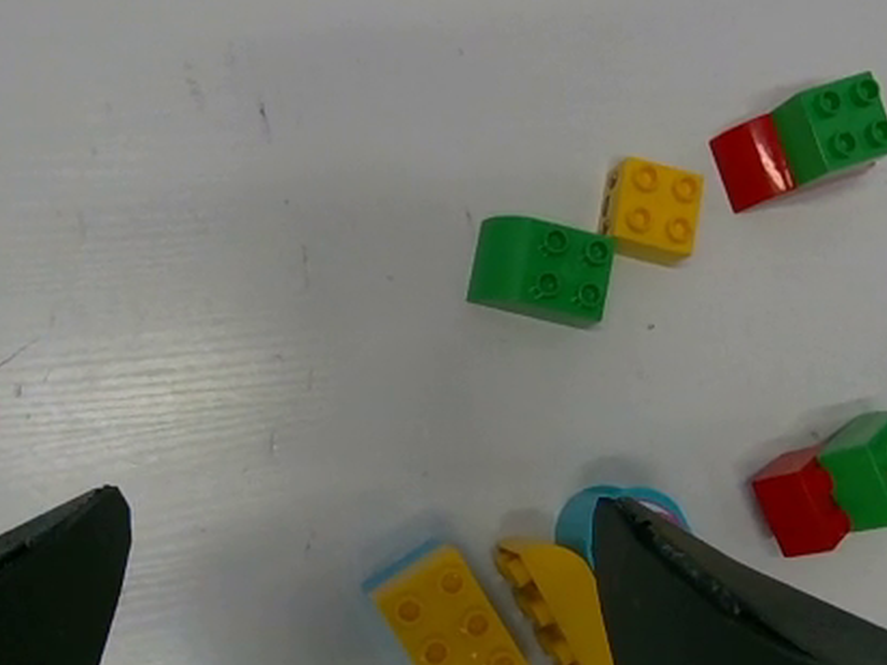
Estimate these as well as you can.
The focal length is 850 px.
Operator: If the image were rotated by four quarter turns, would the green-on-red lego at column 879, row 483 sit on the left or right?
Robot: right
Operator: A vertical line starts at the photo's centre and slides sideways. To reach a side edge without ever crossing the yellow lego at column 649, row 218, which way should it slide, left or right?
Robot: left
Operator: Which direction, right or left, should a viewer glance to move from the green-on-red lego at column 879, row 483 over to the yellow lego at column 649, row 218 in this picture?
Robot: left
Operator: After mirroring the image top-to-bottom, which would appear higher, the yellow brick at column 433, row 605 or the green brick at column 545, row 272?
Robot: the yellow brick
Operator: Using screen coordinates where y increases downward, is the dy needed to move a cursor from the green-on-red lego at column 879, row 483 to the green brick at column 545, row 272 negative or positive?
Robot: negative
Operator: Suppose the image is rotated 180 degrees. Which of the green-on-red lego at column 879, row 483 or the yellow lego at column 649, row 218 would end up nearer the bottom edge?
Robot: the yellow lego
